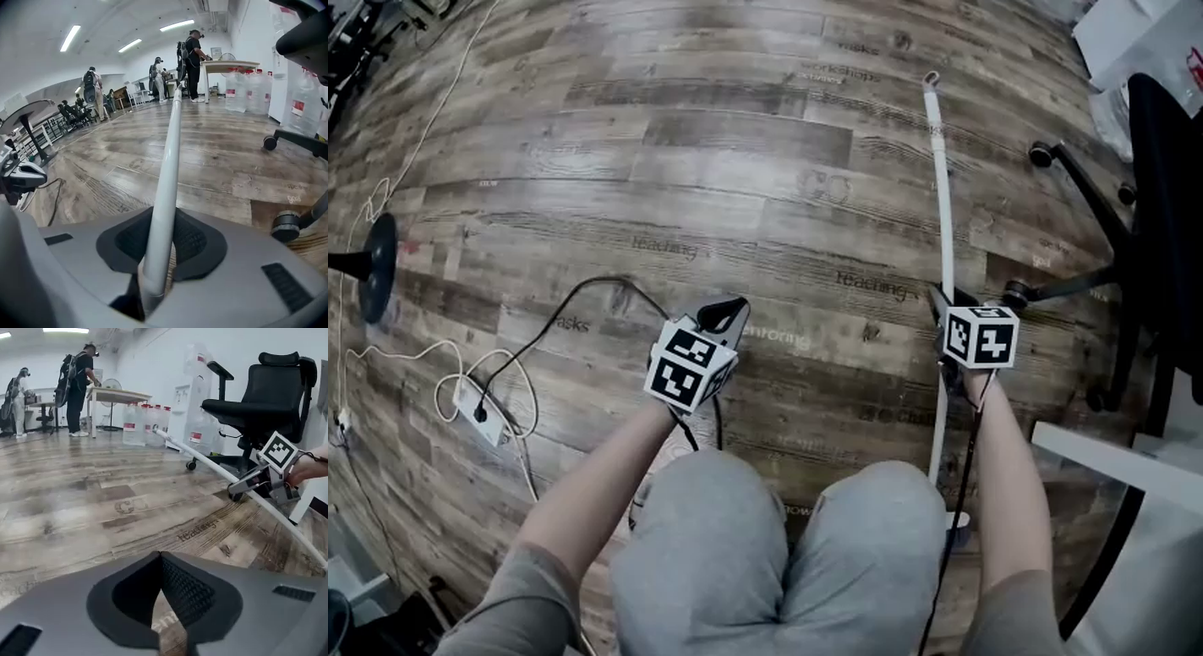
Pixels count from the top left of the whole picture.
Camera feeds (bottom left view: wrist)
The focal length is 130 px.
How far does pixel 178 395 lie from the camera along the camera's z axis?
1.247m

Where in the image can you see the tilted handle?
(196, 453)

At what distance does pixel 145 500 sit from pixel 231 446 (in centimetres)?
118.6

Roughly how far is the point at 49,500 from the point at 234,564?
23.06 inches

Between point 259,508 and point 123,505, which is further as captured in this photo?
point 259,508

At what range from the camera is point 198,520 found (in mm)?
400

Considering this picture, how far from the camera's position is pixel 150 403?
2.209 meters

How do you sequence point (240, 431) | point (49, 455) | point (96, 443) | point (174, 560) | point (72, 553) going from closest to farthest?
point (174, 560) → point (72, 553) → point (240, 431) → point (49, 455) → point (96, 443)

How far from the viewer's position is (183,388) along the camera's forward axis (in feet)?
3.818

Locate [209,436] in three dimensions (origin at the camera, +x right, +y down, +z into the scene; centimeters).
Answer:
(47.5, -57.9, 124.2)

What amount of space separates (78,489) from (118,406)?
474.9 cm

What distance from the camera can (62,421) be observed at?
12.303ft

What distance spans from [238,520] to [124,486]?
466mm

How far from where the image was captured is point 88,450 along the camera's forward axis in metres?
1.019

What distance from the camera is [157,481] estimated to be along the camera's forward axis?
0.620 m

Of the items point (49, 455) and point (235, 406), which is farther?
point (49, 455)

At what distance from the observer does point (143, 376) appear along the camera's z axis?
2269mm

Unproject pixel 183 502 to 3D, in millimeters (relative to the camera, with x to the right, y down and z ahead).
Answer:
(75, 40, 481)
